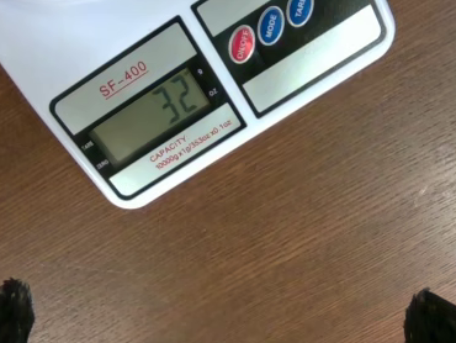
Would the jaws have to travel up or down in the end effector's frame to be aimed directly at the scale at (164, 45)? The gripper should go up.
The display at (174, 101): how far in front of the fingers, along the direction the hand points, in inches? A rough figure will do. The display at (174, 101) is 4 inches ahead.
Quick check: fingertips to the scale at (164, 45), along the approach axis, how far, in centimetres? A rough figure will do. Looks like 10 centimetres.
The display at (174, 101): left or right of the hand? Left, no doubt.
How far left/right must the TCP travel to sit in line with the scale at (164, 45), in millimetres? Estimate: 25 millimetres left.
